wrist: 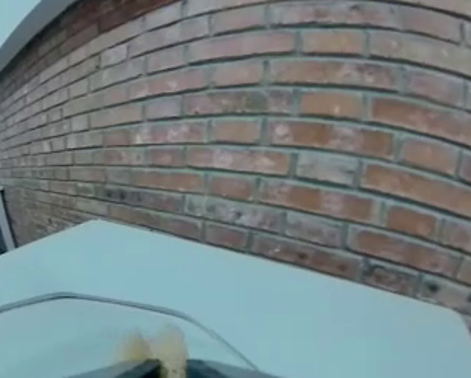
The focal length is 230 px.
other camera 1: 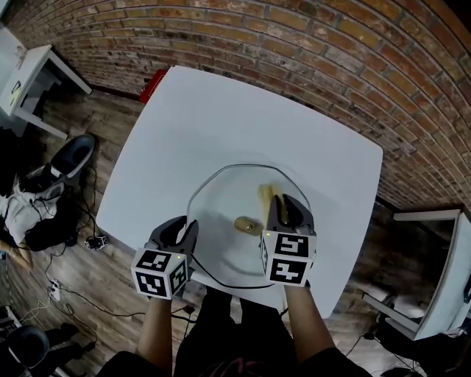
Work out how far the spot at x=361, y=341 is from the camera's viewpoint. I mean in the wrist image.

224 millimeters

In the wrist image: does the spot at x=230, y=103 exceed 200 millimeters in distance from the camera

Yes

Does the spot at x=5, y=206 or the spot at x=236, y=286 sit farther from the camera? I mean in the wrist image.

The spot at x=5, y=206

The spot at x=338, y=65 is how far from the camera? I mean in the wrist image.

406 millimeters

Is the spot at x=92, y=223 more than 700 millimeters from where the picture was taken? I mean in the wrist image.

No

